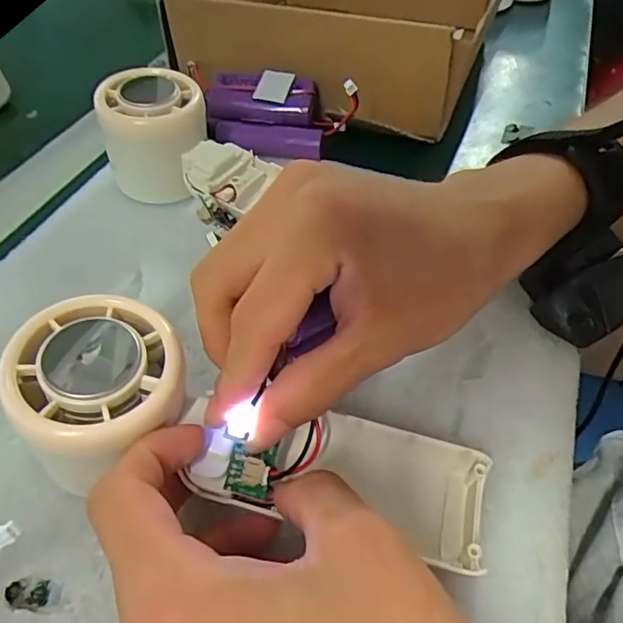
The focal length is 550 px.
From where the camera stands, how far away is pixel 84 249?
283 mm

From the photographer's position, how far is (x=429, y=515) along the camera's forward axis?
19.3 centimetres

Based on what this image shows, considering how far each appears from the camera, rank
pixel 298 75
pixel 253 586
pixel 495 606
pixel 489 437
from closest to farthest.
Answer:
pixel 253 586 → pixel 495 606 → pixel 489 437 → pixel 298 75

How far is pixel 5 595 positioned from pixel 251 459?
0.308 ft

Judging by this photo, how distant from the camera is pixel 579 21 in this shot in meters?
0.516

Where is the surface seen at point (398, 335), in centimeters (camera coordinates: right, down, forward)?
(2.8, 0.8, 17.7)

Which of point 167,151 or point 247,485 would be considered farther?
point 167,151

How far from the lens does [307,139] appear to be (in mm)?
332

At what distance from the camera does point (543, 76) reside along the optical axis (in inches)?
17.38

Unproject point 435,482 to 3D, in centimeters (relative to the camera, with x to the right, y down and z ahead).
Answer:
(4.5, 6.2, 19.8)

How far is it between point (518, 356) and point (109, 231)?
215mm

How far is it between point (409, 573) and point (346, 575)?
1.5cm

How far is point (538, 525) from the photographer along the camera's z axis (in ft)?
0.636

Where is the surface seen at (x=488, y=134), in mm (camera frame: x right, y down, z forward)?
(126, -125, 387)

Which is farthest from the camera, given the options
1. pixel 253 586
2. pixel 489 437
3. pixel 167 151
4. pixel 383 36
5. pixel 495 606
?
pixel 383 36

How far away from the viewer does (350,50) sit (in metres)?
0.331

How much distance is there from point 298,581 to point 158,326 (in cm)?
9.7

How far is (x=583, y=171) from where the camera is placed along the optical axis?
23.1cm

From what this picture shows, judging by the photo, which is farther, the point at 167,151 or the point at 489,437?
the point at 167,151

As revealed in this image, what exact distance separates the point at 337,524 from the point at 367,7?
0.550 m

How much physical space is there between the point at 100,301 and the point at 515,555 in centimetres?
16.8

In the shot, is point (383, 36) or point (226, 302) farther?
point (383, 36)

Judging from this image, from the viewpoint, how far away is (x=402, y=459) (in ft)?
0.661
